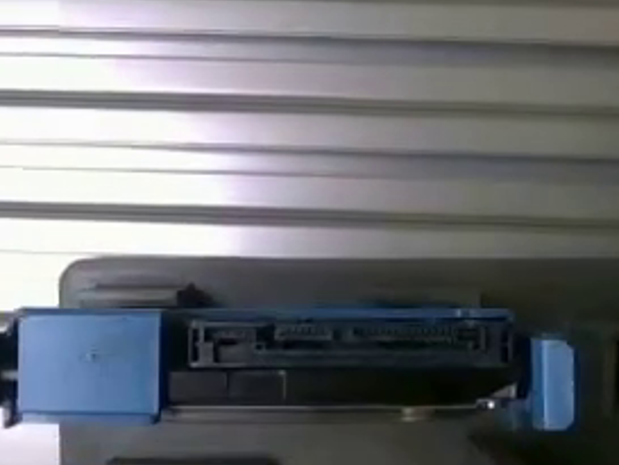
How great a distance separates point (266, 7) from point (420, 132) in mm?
70

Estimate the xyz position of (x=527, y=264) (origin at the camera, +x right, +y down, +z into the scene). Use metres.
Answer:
(0.077, 0.012, 0.320)

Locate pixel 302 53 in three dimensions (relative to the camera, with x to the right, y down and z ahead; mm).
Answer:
(-3, -63, 322)

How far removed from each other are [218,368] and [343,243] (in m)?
0.16

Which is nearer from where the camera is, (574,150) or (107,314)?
(107,314)

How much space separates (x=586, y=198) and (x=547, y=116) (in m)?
0.03

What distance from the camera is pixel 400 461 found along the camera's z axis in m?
0.31

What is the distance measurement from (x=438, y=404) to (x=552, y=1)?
20.5cm

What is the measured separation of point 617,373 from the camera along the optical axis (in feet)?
0.92

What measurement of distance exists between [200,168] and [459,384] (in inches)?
6.94

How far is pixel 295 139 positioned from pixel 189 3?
61 millimetres

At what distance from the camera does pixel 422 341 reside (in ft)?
0.54

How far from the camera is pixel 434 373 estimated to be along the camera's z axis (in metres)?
0.17

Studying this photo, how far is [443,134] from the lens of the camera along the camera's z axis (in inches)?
12.67

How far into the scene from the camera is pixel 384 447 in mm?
310

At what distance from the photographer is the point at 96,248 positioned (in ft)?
1.04

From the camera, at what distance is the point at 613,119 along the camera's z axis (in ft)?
1.06

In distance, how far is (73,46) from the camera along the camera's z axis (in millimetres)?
320

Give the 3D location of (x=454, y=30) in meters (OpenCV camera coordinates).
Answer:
(0.051, -0.071, 0.323)

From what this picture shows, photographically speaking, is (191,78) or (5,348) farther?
(191,78)
